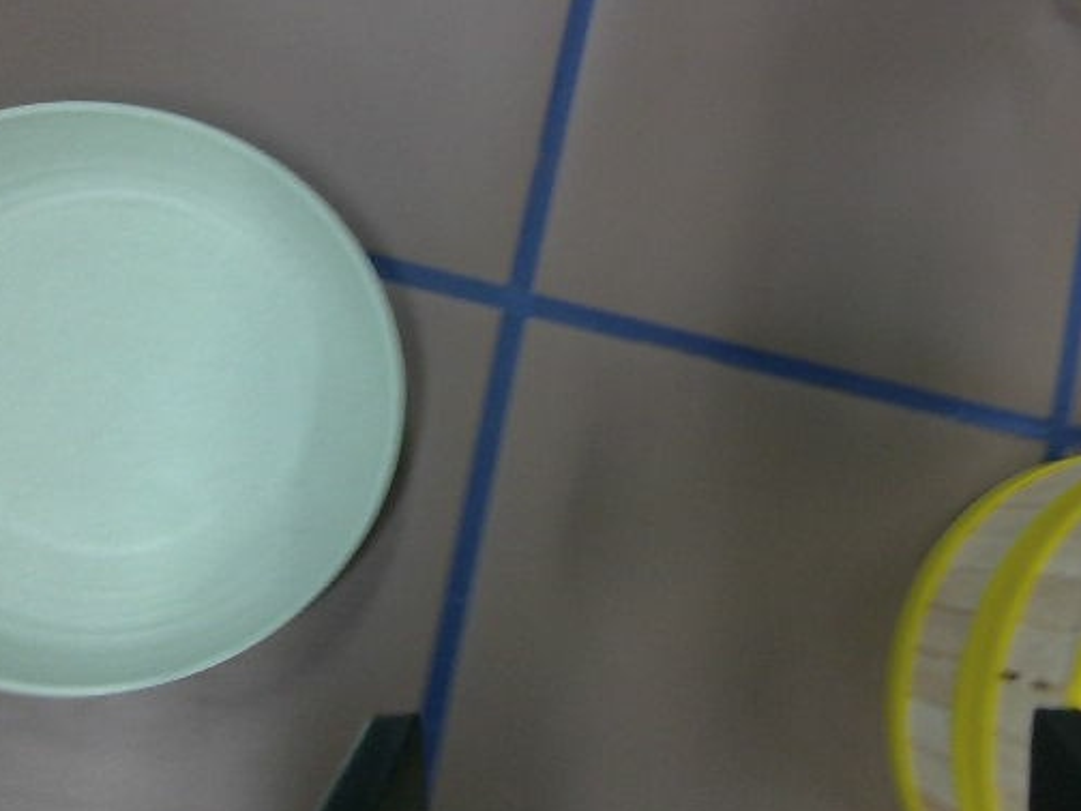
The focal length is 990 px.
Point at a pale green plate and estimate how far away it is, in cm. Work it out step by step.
Location: (176, 359)
Opposite edges: (178, 119), (178, 676)
Apparent size = 676 - 119 = 557 px
Actual size ≈ 19.1 cm
Depth = focal length * actual size / apparent size = 990 * 19.1 / 557 = 33.9 cm
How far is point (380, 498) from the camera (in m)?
0.349
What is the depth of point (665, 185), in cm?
41.0
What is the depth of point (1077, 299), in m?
0.449
